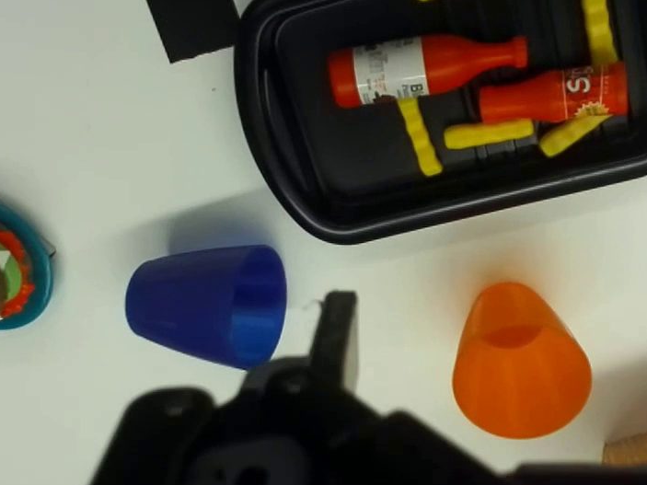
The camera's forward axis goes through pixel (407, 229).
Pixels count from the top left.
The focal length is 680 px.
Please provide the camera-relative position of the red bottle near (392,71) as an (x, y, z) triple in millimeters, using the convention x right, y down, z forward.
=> (-7, -86, 375)
